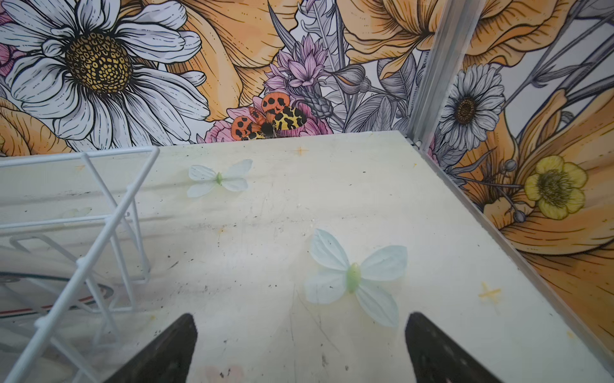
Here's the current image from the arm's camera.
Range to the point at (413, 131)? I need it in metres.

0.445 m

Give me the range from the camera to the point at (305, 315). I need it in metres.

0.188 m

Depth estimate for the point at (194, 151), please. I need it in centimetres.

39.4 cm

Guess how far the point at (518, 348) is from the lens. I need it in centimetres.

16.7 cm

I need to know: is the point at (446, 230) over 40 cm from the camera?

No

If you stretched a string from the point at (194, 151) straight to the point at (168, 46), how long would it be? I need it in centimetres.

15.5 cm

